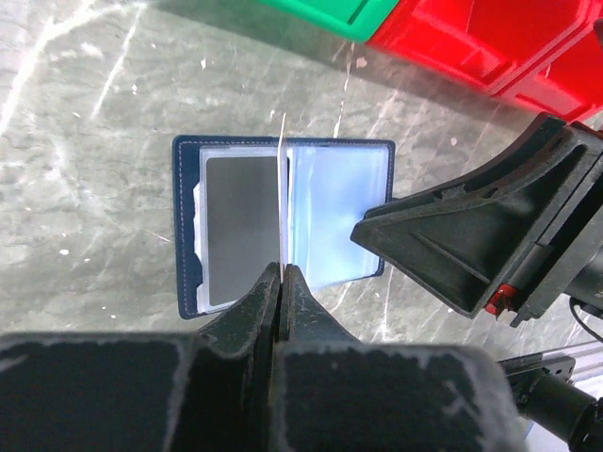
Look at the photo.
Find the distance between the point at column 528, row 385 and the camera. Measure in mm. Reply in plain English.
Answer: From where the picture was taken, the point at column 528, row 385 is about 449 millimetres away.
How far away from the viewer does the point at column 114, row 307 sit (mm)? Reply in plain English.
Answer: The distance from the camera to the point at column 114, row 307 is 203 millimetres.
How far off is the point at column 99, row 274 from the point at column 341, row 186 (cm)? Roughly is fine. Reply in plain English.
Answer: The distance from the point at column 341, row 186 to the point at column 99, row 274 is 16 centimetres.
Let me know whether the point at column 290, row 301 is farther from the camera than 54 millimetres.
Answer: yes
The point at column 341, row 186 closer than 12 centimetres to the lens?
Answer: no
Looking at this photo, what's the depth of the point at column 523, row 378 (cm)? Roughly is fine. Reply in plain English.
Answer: The camera is separated from the point at column 523, row 378 by 45 centimetres.
